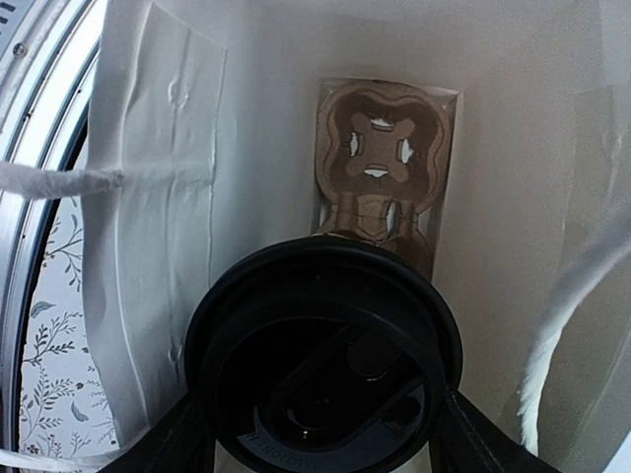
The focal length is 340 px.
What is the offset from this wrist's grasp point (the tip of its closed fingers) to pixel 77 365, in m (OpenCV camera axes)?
(-0.218, 0.066, 0.141)

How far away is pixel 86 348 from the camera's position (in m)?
0.24

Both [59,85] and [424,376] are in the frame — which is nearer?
[424,376]

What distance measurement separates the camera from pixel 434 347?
0.271 feet

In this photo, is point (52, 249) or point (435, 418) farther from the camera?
point (52, 249)

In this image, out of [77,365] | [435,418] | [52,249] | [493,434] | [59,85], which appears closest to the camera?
[493,434]

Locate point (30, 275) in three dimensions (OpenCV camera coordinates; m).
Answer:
(-0.231, 0.033, 0.200)

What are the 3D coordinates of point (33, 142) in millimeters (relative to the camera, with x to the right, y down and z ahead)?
(-210, -68, 180)

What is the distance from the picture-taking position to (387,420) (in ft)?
0.28

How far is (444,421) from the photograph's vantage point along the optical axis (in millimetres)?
83

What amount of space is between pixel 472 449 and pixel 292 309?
0.06 meters

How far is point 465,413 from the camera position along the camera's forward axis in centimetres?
7.3

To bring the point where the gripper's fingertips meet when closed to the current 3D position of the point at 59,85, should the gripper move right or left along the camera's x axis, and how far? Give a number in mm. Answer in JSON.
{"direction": "left", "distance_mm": 191}

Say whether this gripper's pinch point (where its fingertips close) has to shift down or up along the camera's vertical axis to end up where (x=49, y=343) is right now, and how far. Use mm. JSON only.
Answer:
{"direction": "down", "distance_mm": 43}

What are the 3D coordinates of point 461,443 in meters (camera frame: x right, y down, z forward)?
(0.037, 0.054, 0.070)

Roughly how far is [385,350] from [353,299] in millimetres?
17

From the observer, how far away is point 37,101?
174mm

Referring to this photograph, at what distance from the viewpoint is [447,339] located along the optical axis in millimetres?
92

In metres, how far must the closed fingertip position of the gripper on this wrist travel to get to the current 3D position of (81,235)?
0.23

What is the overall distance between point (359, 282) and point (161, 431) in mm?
64

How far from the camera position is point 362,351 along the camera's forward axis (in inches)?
3.30

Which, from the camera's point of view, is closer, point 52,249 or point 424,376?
point 424,376

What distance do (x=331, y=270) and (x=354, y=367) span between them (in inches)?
1.07

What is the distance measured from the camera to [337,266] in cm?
9.0

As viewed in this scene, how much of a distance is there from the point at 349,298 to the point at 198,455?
2.60 inches

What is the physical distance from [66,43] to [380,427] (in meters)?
0.30

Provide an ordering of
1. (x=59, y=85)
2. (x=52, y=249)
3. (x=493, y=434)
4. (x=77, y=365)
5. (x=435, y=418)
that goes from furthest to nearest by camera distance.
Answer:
(x=77, y=365), (x=52, y=249), (x=59, y=85), (x=435, y=418), (x=493, y=434)
